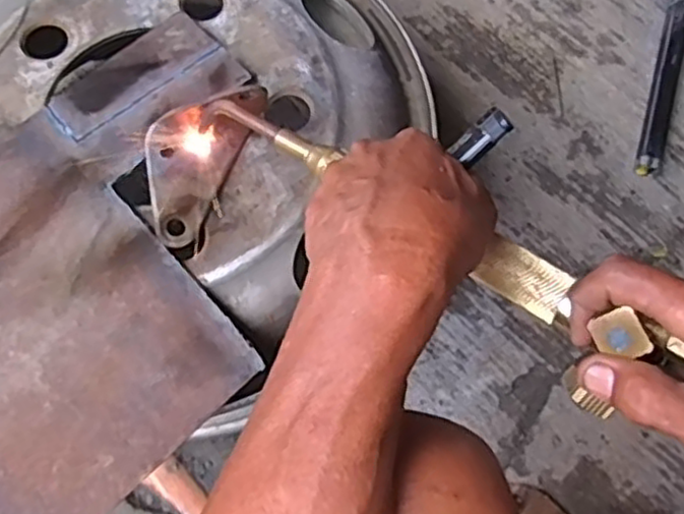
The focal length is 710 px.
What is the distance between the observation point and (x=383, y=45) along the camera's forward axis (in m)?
0.596

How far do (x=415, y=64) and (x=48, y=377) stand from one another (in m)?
0.361

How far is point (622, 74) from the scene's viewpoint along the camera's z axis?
0.771m

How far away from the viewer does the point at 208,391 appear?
47.4 centimetres

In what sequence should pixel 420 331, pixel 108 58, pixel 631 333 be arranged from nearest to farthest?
1. pixel 420 331
2. pixel 631 333
3. pixel 108 58

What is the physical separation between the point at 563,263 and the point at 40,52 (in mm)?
515

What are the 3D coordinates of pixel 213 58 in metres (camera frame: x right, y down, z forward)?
(-0.096, -0.153, 0.533)

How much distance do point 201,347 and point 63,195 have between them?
0.484 feet

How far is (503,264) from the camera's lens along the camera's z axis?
365 mm

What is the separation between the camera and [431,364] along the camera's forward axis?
689 millimetres

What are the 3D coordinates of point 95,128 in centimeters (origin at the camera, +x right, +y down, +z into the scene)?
(-17.6, -9.5, 51.9)

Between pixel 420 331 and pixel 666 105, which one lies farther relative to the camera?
pixel 666 105

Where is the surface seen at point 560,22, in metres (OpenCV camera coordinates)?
(0.263, -0.280, 0.797)

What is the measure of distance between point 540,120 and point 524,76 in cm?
5.8

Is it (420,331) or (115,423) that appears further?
(115,423)

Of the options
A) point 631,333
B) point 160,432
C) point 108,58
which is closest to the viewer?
point 631,333

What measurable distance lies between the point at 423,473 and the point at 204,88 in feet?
1.131

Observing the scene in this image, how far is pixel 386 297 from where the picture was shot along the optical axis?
0.887 ft

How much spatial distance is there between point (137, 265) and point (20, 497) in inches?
5.91

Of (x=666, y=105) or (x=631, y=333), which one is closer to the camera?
(x=631, y=333)

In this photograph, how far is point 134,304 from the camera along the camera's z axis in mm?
487

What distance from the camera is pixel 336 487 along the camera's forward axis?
0.820 ft

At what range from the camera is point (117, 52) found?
0.537 metres
